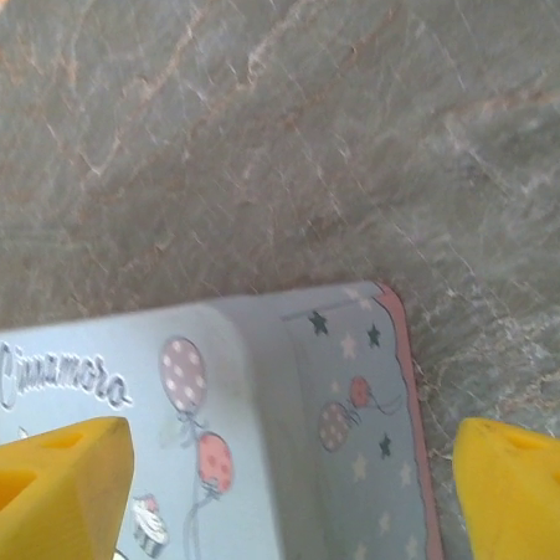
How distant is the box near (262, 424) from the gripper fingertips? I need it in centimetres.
0.7 centimeters
